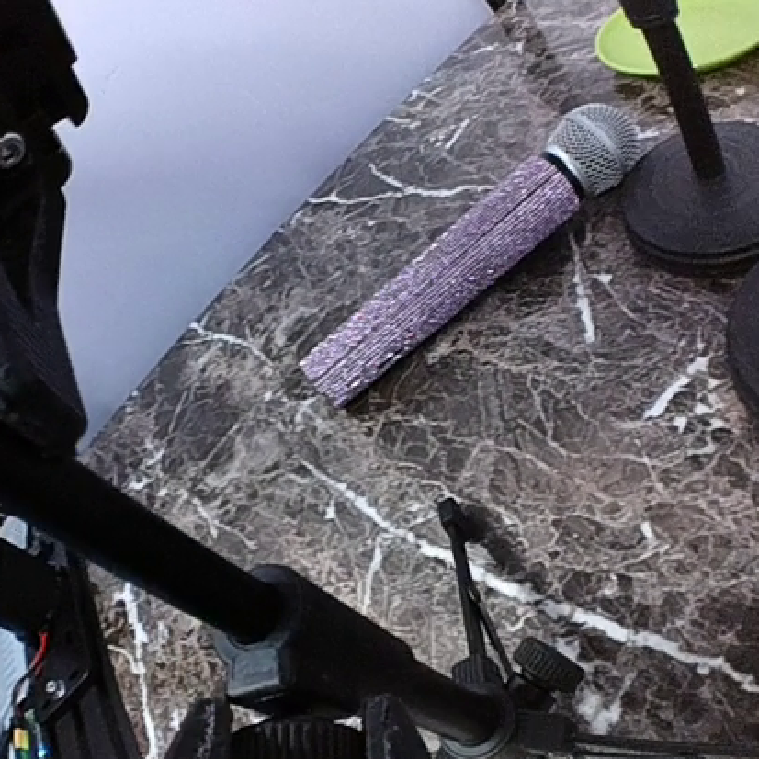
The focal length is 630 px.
Operator: Jaw opening for the microphone at column 590, row 151?
A. 26 millimetres
B. 38 millimetres
Robot: B.
Operator: Estimate depth: the bright green plate at column 725, row 13.
A. 578 millimetres
B. 318 millimetres
Robot: B.
Operator: If you stretched a string from the microphone at column 590, row 151 straight to the bright green plate at column 725, row 13, how long would it be?
A. 458 millimetres
B. 213 millimetres
C. 99 millimetres
Robot: B.
